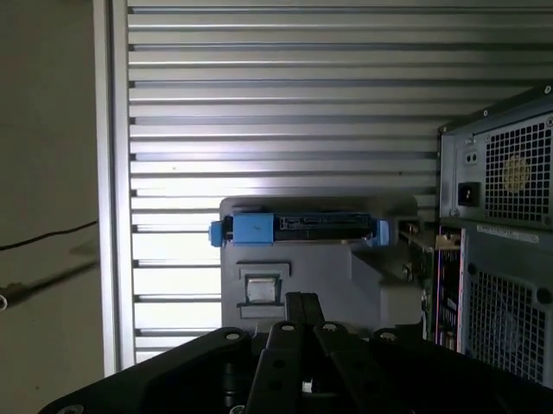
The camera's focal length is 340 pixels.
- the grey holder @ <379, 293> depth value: 10 in
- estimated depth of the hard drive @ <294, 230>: 9 in
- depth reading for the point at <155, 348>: 15 in
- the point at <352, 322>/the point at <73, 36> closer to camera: The point at <352, 322>
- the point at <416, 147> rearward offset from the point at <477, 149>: 2 in
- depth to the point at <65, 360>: 47 in
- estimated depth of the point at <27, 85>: 45 in
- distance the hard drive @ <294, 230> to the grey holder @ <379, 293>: 3 in
